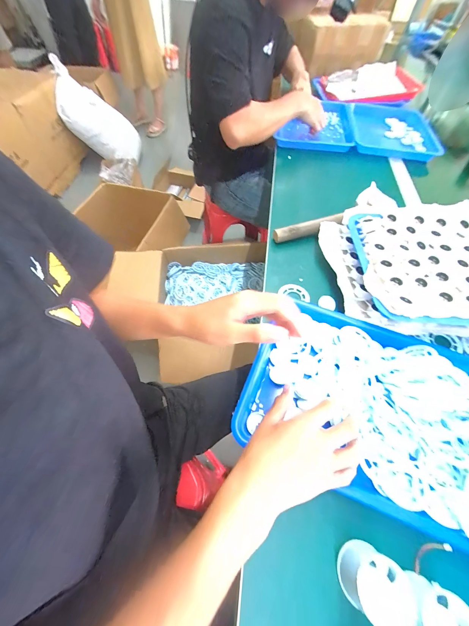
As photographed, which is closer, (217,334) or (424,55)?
(217,334)

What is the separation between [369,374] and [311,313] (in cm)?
13.0

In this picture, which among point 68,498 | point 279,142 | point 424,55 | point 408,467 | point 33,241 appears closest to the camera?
point 68,498

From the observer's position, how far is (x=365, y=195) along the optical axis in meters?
0.570

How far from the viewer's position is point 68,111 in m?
1.658

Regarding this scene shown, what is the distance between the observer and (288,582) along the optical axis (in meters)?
0.291

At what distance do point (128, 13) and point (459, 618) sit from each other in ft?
10.332

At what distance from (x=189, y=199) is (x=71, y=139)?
1.061m

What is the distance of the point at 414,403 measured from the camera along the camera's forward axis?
325 mm

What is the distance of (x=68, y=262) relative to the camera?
0.270 m

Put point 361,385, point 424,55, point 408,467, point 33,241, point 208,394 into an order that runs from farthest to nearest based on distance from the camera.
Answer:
point 424,55
point 208,394
point 361,385
point 408,467
point 33,241

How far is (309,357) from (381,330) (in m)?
0.134

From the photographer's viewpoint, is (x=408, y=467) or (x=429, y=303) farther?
(x=429, y=303)

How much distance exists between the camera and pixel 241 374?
1.978ft

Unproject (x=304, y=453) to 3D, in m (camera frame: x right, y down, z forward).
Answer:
(0.073, 0.146, 0.256)

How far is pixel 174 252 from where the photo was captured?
1004 millimetres

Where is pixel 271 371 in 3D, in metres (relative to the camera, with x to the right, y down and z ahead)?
(0.058, 0.092, 0.387)

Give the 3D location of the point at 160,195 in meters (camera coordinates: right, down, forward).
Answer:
(-0.366, -0.580, 1.216)

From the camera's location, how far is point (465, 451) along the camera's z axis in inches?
12.23

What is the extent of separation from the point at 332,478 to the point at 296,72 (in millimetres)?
1241

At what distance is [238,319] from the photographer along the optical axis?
0.281 m

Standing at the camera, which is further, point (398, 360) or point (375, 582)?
point (398, 360)
